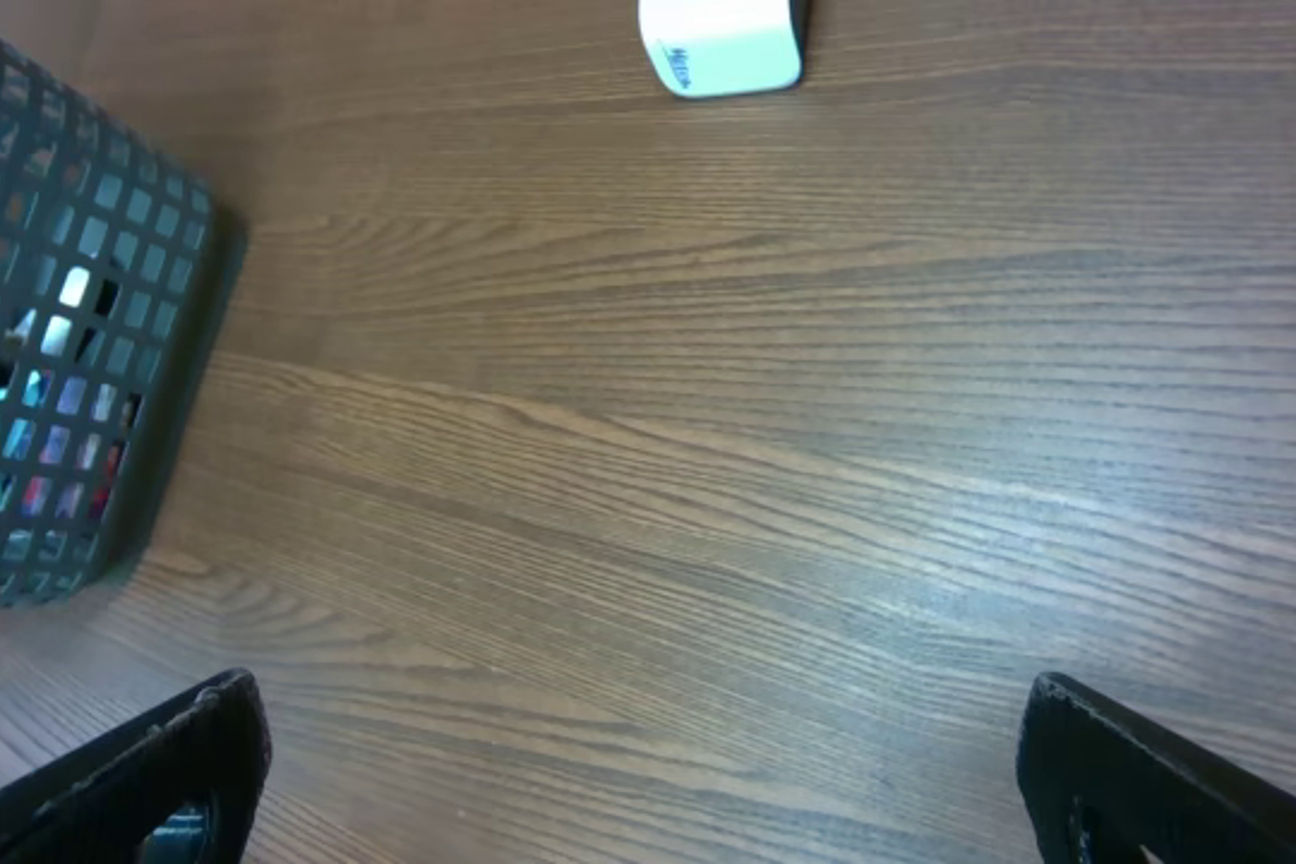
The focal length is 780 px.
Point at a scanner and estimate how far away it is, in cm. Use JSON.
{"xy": [721, 44], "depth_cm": 44.0}
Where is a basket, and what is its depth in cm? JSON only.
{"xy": [22, 361], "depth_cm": 50.8}
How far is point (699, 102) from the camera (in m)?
0.491
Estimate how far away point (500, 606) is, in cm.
46.9
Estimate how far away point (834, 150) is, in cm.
44.4
